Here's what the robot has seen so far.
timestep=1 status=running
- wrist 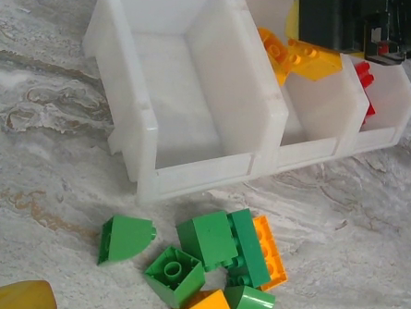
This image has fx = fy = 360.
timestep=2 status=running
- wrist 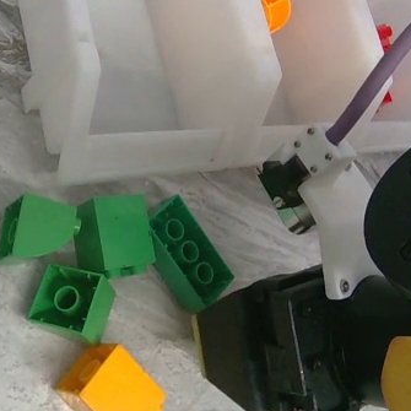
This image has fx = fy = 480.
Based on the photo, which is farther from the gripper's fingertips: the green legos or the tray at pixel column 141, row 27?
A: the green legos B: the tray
B

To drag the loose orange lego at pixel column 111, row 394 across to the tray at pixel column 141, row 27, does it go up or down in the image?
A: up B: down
A

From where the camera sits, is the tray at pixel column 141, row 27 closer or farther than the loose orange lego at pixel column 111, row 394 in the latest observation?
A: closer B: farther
B

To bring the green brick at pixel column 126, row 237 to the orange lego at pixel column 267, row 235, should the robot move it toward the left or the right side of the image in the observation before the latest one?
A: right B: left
A

